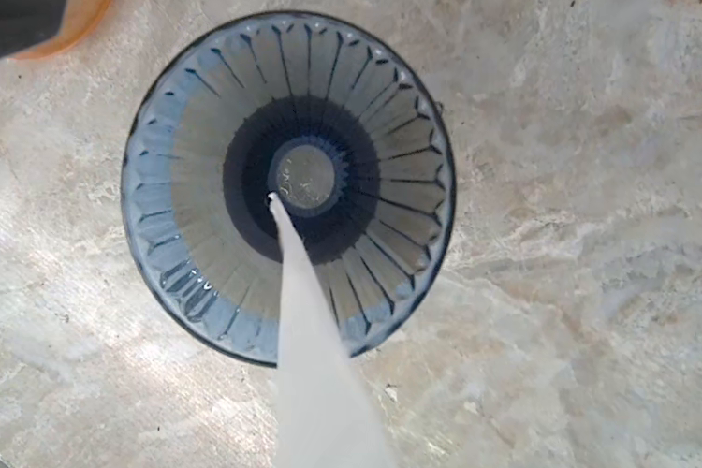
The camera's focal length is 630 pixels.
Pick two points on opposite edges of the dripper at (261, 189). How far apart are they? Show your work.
Actual size: about 9.6 cm
Endpoints: (121, 206), (455, 166)
Size in the image = sqrt((455 - 121)^2 + (206 - 166)^2) = 336 px
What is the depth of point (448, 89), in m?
0.32
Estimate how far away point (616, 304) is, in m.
0.33
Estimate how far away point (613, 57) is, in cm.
30.9
